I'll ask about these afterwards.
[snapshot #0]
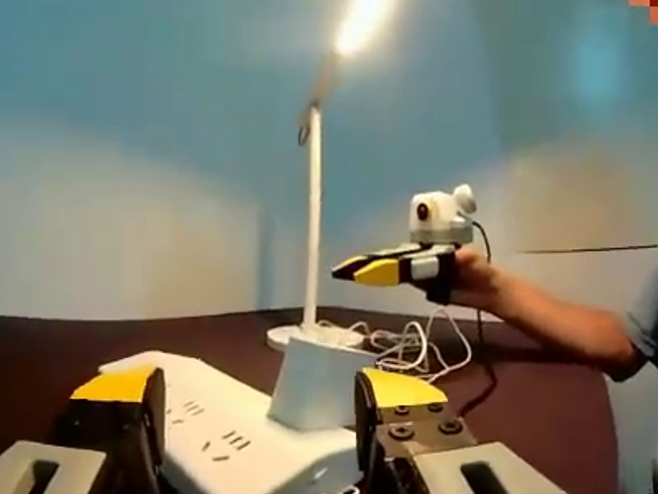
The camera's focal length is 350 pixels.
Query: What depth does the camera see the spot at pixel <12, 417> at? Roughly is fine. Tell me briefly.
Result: 0.15 m, roughly.
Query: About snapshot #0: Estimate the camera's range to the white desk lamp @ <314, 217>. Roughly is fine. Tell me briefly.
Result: Its depth is about 0.56 m.
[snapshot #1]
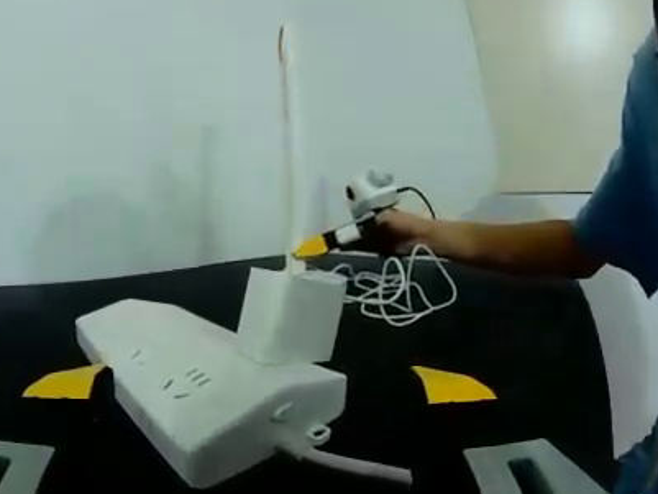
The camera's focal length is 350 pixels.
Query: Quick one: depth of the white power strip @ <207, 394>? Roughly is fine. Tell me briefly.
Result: Roughly 0.15 m.
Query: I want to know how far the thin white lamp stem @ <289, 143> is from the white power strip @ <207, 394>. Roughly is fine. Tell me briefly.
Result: About 0.45 m apart.
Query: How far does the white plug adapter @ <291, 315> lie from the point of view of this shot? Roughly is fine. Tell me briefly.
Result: 0.19 m from the camera.
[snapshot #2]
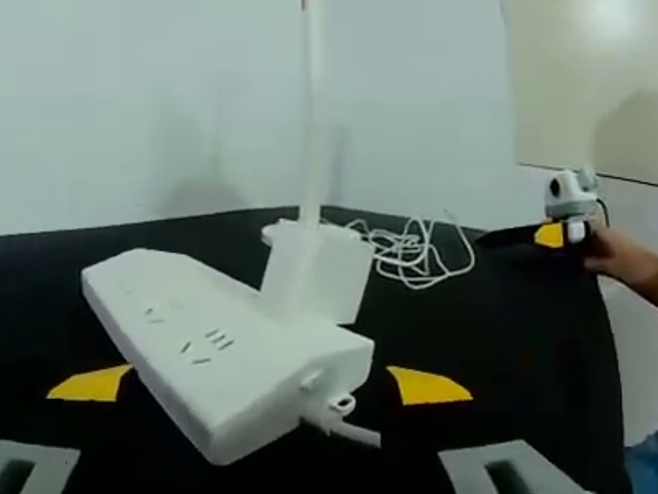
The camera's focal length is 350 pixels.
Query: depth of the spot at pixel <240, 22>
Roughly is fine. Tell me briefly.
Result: It's about 0.65 m away.
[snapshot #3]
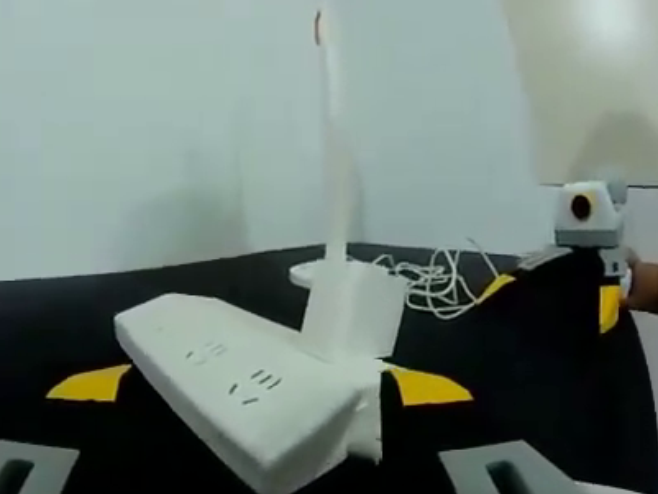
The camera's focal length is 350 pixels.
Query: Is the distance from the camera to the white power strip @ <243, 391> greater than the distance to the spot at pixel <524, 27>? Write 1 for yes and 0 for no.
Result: 0
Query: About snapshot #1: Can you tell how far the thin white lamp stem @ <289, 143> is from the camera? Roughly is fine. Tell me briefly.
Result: I'd say 0.53 m.
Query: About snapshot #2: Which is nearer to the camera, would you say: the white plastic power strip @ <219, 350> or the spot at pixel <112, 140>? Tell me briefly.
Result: the white plastic power strip @ <219, 350>
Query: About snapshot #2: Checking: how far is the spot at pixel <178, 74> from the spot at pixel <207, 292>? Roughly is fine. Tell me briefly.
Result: Close to 0.55 m.
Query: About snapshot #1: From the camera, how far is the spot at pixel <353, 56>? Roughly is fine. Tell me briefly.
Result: It's roughly 0.85 m from the lens.
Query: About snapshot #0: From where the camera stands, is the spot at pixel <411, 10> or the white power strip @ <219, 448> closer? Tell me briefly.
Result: That's the white power strip @ <219, 448>.
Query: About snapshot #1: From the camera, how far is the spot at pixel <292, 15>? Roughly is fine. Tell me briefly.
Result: Maybe 0.90 m.
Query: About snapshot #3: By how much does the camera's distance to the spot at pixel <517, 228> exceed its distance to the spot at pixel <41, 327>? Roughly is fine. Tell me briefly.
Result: Roughly 0.44 m farther from the camera.
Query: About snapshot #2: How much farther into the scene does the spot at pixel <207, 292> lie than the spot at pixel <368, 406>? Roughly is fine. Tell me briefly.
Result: By about 0.04 m.
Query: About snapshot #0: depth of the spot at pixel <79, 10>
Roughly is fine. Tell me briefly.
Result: It's roughly 0.41 m from the lens.
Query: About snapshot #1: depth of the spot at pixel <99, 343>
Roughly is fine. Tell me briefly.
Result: Looks like 0.20 m.
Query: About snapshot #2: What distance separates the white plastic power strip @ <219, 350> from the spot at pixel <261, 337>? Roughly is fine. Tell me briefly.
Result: They're about 0.02 m apart.
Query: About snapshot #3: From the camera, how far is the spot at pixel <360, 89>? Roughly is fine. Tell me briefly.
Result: 0.89 m.
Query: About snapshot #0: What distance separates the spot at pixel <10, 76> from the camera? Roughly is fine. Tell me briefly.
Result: Approximately 0.34 m.
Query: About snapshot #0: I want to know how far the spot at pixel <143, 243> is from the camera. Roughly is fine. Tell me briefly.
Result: The spot at pixel <143, 243> sits about 0.58 m away.
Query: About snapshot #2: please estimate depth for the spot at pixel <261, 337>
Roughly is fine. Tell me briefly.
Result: Depth: 0.16 m.
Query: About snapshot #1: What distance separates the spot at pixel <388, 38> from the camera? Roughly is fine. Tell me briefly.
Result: It's about 0.79 m away.
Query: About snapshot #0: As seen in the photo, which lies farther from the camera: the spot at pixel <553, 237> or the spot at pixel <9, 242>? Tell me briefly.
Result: the spot at pixel <553, 237>
